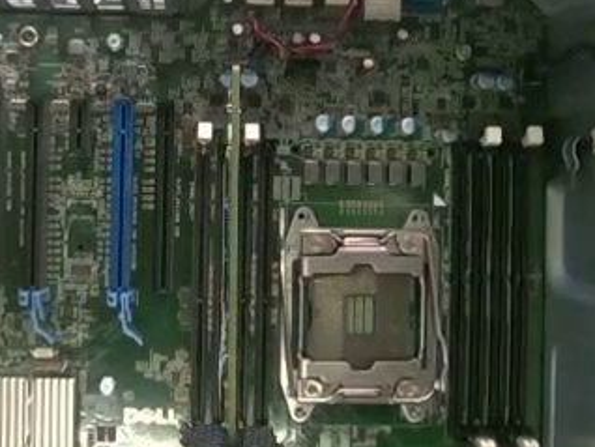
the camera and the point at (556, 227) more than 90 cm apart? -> no
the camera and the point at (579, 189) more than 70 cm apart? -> no
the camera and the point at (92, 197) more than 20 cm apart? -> yes
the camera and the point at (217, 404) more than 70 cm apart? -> no
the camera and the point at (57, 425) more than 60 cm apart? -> no
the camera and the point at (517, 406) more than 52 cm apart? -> no
